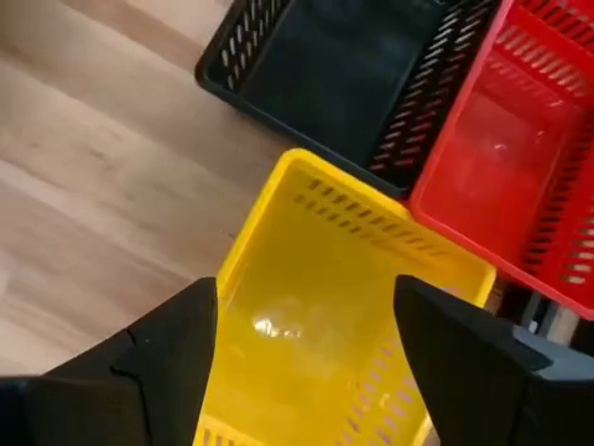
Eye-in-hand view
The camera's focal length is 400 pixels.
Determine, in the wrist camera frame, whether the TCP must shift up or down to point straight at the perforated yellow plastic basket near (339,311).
down

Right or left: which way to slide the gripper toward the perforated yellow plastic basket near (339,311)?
right

